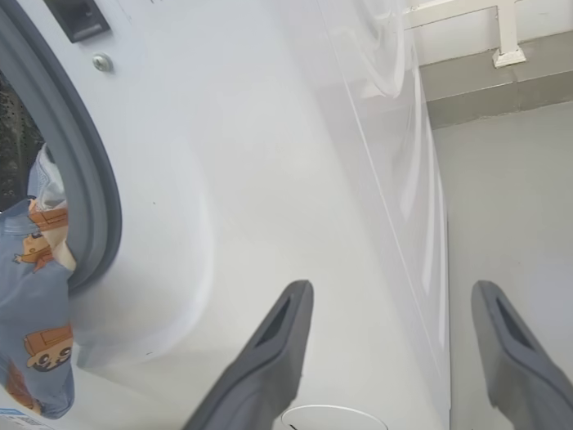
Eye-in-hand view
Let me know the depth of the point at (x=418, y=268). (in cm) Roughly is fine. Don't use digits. thirty-one centimetres
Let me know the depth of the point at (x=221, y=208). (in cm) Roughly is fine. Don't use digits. twenty-two centimetres
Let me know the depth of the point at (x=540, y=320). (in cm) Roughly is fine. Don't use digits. forty-three centimetres
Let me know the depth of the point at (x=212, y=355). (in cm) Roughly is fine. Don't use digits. thirty-two centimetres
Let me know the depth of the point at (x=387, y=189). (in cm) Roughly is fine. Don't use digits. twenty-five centimetres
